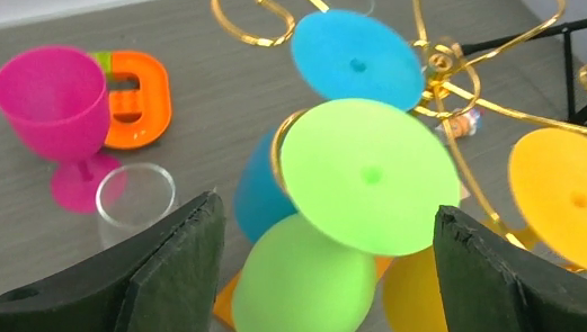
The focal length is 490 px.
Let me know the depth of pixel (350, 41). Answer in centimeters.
~26.4cm.
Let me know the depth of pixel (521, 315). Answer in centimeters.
~7.5cm.
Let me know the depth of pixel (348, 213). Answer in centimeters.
~18.3cm.
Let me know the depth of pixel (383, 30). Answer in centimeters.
~27.5cm.
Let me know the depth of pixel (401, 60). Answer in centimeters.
~26.6cm.
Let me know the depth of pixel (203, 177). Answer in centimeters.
~57.8cm.
